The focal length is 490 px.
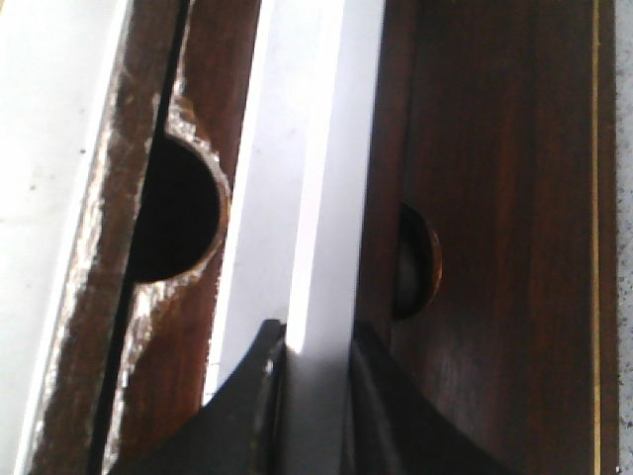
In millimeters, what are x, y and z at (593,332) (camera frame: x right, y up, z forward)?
(112, -47, 199)

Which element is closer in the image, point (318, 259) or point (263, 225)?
point (318, 259)

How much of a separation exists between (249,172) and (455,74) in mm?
103

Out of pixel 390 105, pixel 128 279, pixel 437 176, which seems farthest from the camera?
pixel 437 176

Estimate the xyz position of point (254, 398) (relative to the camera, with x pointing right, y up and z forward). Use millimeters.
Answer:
(-10, -29, 79)

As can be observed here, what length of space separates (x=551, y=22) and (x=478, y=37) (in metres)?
0.043

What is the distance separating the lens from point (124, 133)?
0.407 feet

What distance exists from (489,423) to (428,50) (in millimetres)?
138

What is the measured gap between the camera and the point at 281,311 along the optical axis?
121 millimetres

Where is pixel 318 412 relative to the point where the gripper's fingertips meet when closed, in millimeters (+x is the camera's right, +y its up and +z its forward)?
(1, -3, -26)

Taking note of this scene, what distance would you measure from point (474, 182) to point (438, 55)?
5.1cm

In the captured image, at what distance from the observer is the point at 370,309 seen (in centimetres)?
14.0

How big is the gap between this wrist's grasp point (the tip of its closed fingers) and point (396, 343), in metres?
0.054

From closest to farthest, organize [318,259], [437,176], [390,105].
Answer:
1. [318,259]
2. [390,105]
3. [437,176]

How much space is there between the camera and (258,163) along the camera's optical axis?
5.12 inches

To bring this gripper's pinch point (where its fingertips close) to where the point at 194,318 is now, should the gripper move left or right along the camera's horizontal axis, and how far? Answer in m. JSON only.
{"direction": "left", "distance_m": 0.031}

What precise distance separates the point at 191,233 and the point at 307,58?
0.059 m

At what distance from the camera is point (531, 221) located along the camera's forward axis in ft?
0.635

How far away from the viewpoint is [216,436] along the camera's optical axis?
0.226 ft

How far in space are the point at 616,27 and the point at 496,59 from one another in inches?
3.32

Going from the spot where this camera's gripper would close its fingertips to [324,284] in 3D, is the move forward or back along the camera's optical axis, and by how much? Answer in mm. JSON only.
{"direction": "back", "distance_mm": 21}

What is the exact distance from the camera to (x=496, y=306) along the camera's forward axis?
0.181m

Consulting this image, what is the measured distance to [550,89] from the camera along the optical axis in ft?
0.680

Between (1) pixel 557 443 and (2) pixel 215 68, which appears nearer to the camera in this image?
(2) pixel 215 68

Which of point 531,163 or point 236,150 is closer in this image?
point 236,150

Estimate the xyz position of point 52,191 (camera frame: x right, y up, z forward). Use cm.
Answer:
(-6.5, 0.6, 12.1)

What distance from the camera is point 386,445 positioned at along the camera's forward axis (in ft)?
0.222
